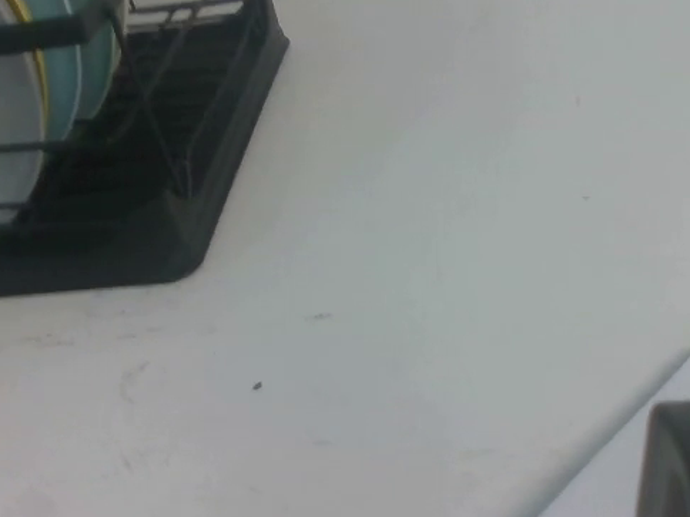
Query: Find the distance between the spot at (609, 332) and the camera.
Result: approximately 0.344 metres
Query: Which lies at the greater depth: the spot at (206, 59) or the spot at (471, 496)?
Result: the spot at (206, 59)
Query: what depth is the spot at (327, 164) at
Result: approximately 0.510 metres
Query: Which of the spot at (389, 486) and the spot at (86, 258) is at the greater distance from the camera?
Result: the spot at (86, 258)
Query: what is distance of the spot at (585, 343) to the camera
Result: approximately 0.341 metres
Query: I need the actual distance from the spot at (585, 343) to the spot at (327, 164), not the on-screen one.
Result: approximately 0.218 metres
